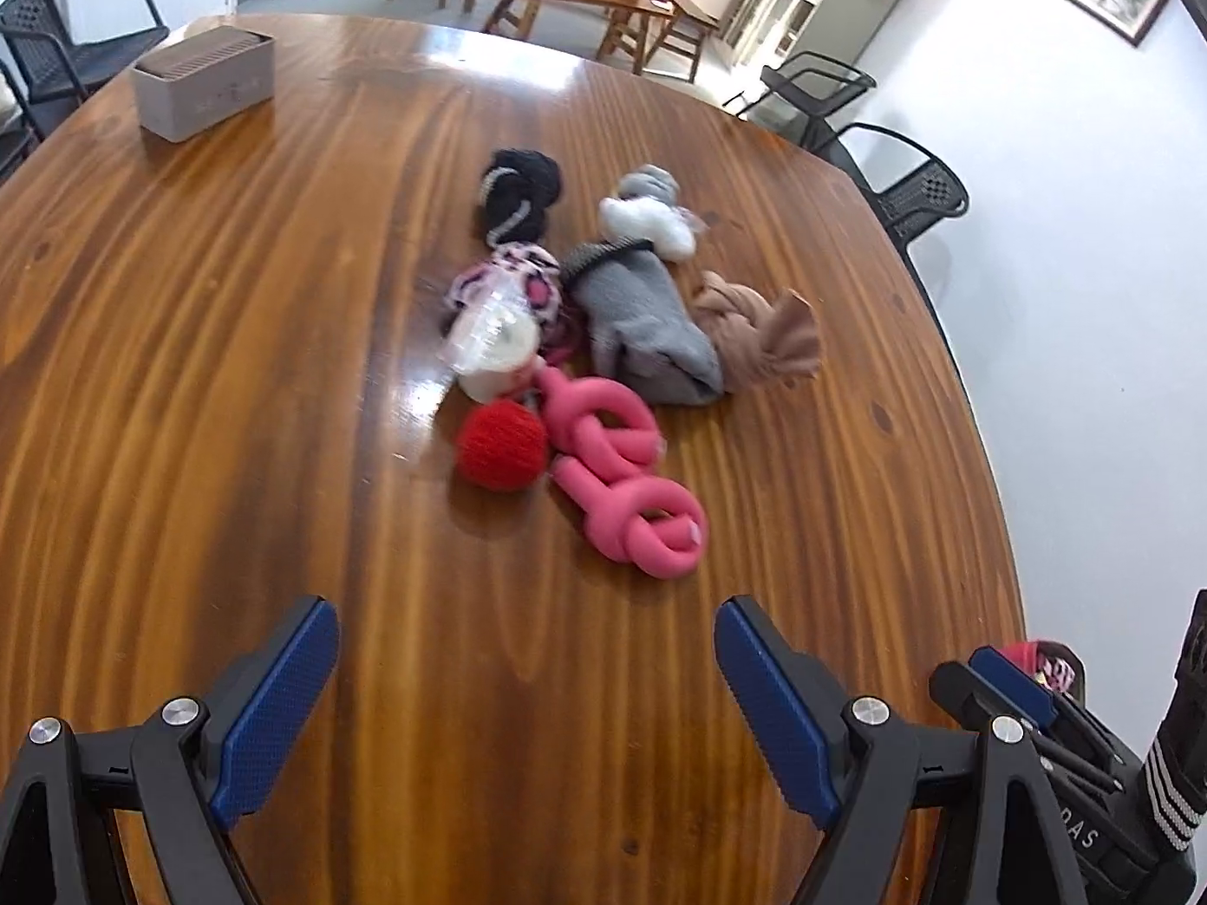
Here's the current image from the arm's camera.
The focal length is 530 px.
* **closest to lens, the grey-brown box or the red ball:** The red ball
* **the red ball grasp width:** 38 millimeters
